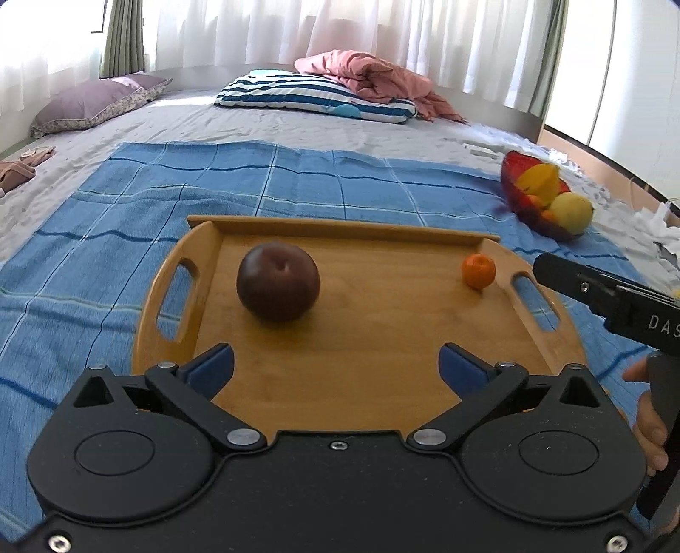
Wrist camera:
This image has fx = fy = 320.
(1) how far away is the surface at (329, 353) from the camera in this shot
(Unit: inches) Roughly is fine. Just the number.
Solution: 9
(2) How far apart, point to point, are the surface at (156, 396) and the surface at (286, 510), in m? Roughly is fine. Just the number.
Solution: 0.06
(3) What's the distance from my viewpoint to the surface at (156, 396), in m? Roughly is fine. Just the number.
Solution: 0.08
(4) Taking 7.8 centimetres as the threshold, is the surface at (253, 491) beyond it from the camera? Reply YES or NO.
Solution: NO.
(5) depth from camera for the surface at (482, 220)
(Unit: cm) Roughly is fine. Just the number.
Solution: 46
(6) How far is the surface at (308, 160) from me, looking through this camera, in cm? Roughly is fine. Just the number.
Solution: 53
